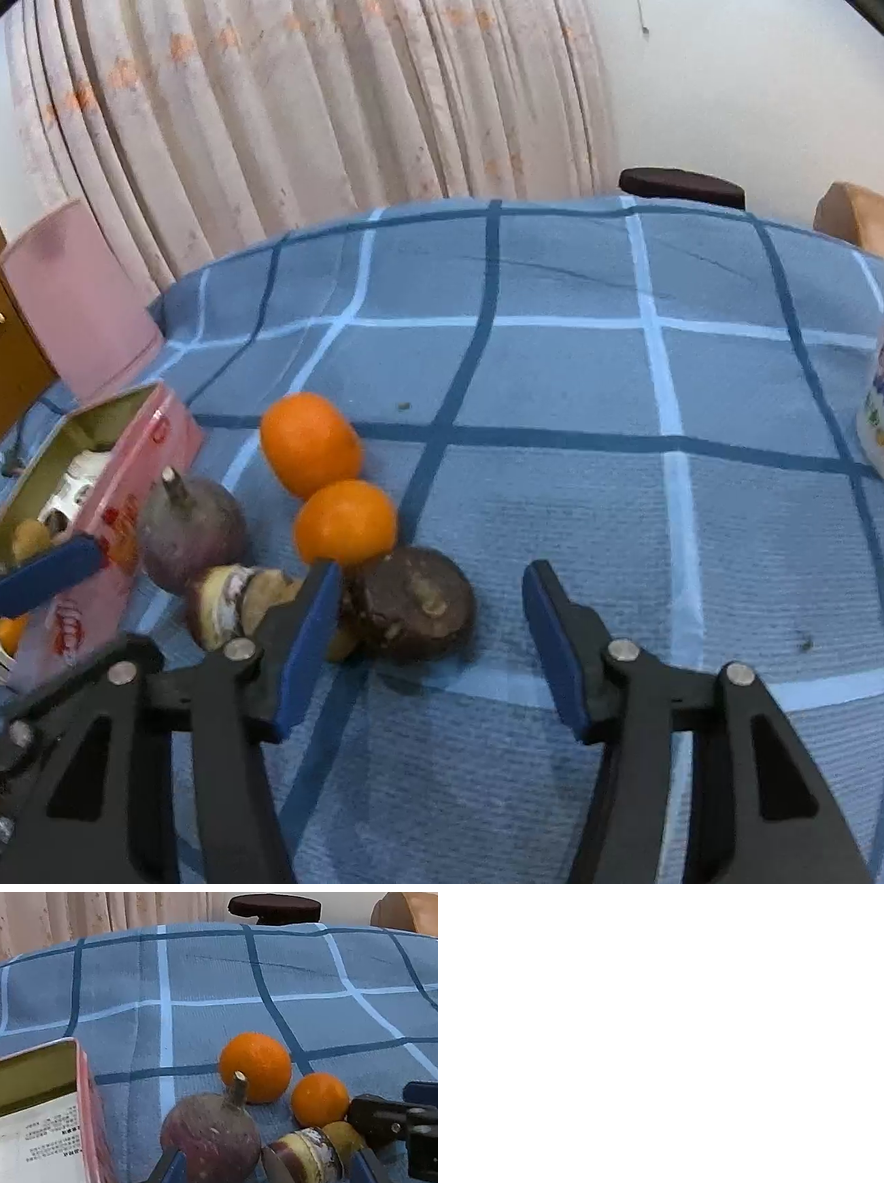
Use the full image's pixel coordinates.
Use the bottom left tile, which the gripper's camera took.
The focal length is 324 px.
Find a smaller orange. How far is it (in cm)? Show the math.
Pixel: (320, 1099)
Opposite edges: (291, 1108), (347, 1090)
Size in pixels = √((347 - 291)² + (1108 - 1090)²) = 59 px
True size ≈ 3.5 cm
Depth = focal length × true size / size in pixels = 324 × 3.5 / 59 = 19.2 cm
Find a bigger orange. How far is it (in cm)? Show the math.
Pixel: (256, 1066)
Opposite edges: (228, 1043), (285, 1090)
Size in pixels = √((285 - 228)² + (1090 - 1043)²) = 74 px
True size ≈ 4.6 cm
Depth = focal length × true size / size in pixels = 324 × 4.6 / 74 = 20.1 cm
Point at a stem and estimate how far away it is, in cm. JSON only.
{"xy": [239, 1089], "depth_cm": 14.8}
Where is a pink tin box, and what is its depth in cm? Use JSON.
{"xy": [1, 1088], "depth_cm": 17.4}
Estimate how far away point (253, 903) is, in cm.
183.2
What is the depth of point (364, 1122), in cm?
16.8
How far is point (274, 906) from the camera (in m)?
1.808
